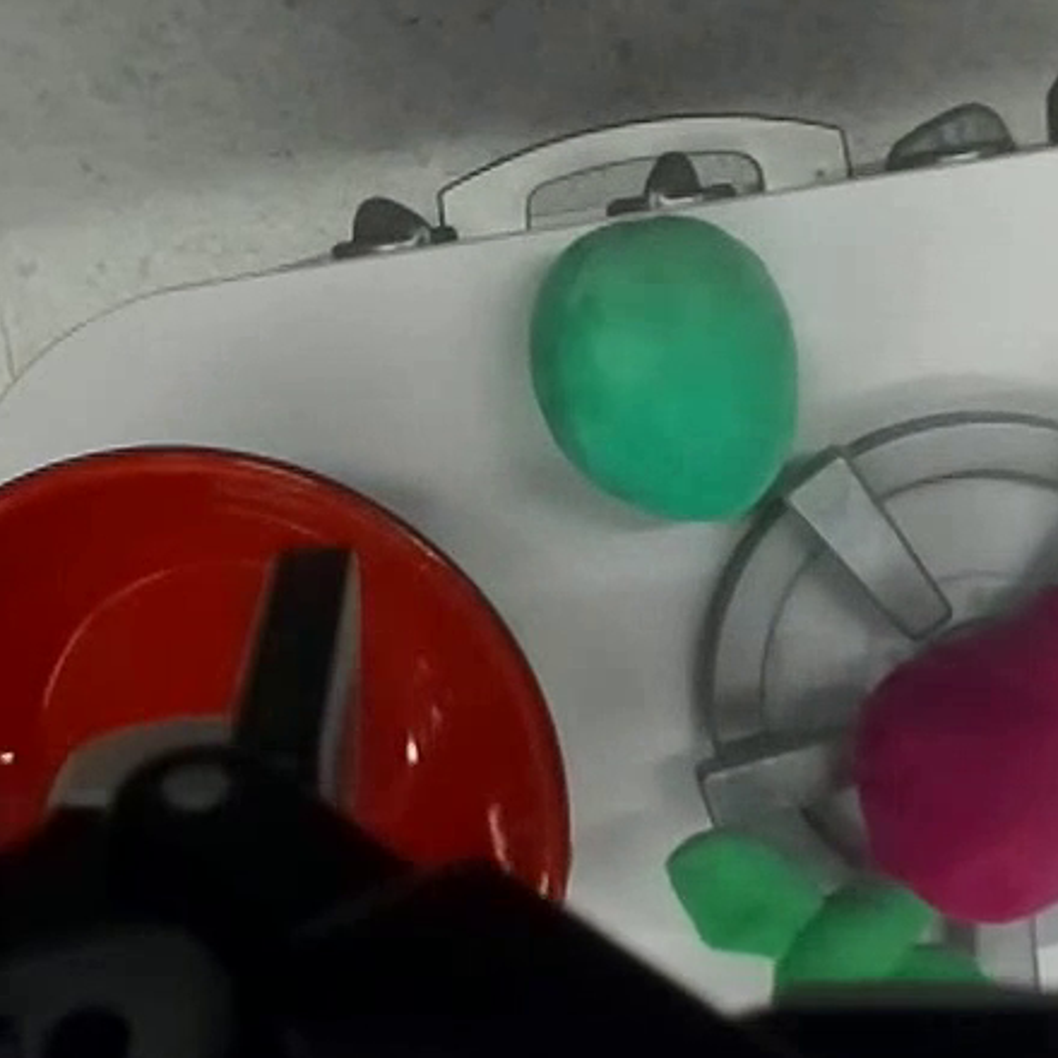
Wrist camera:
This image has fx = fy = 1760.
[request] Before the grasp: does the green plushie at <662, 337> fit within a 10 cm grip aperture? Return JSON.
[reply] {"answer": true}
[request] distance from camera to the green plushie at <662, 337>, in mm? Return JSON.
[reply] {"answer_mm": 415}
